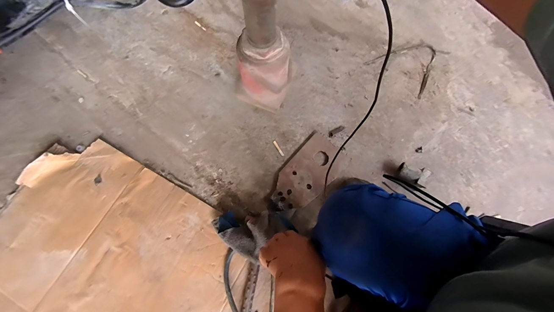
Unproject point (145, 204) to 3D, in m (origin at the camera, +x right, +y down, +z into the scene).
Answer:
(-0.375, 0.138, 0.668)

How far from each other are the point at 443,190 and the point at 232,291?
0.667m

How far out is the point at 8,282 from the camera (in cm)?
60.8

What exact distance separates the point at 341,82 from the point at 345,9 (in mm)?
300

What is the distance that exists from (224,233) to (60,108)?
2.209 ft

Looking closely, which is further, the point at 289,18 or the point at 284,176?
the point at 289,18

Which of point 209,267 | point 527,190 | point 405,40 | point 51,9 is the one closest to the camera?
point 51,9

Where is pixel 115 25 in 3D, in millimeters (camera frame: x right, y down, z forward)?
(-571, -461, 833)

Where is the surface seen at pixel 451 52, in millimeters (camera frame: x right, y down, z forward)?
(617, -367, 833)

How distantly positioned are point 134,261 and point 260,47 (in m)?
0.645

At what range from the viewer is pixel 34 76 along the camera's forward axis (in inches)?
30.52

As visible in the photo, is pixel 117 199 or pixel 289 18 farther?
pixel 289 18

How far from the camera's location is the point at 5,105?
0.743 metres

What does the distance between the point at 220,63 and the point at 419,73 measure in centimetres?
68.7

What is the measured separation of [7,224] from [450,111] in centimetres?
134.9

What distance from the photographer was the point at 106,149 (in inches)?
27.88

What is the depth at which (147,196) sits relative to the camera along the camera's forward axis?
2.215 ft

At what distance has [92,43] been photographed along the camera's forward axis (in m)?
0.816

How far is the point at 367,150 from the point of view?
73.5cm

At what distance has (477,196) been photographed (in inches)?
27.57

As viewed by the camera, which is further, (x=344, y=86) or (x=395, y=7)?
(x=395, y=7)

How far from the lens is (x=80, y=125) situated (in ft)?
2.417

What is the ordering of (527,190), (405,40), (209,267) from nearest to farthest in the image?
1. (209,267)
2. (527,190)
3. (405,40)
